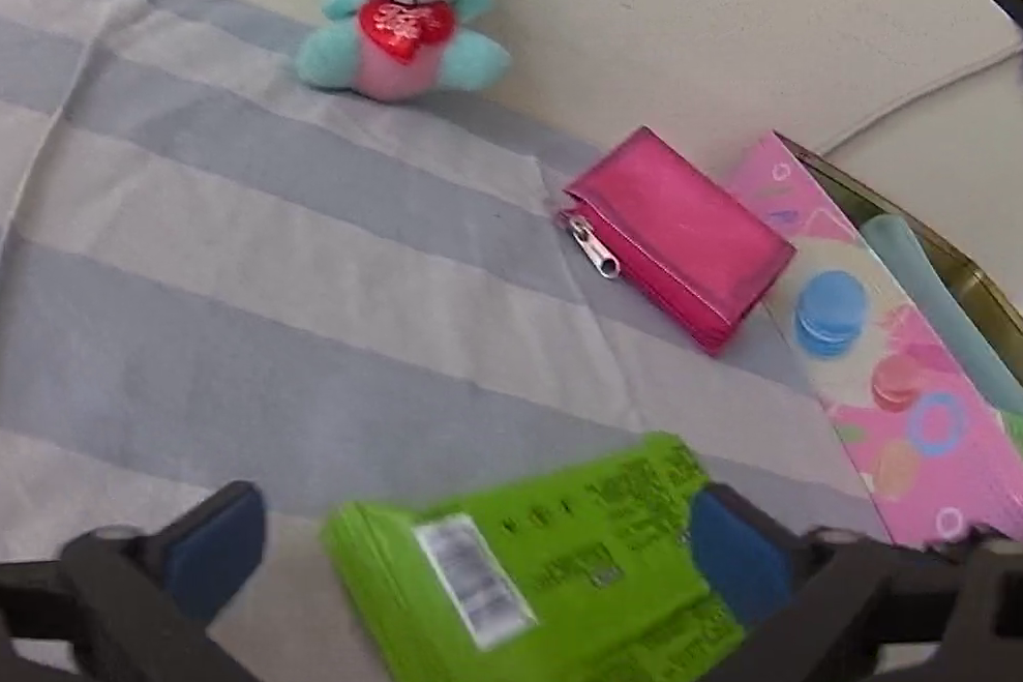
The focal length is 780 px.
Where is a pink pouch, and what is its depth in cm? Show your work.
Pixel: (645, 215)
Opposite edges: (587, 170), (753, 305)
Size in pixels = sqrt((753 - 587)^2 + (305 - 170)^2) = 214 px
Actual size: about 9.8 cm
Depth = focal length * actual size / size in pixels = 780 * 9.8 / 214 = 35.7 cm
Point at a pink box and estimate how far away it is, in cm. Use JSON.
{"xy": [933, 453], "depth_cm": 29.6}
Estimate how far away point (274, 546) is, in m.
0.17
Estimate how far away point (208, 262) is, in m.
0.22
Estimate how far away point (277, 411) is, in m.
0.19
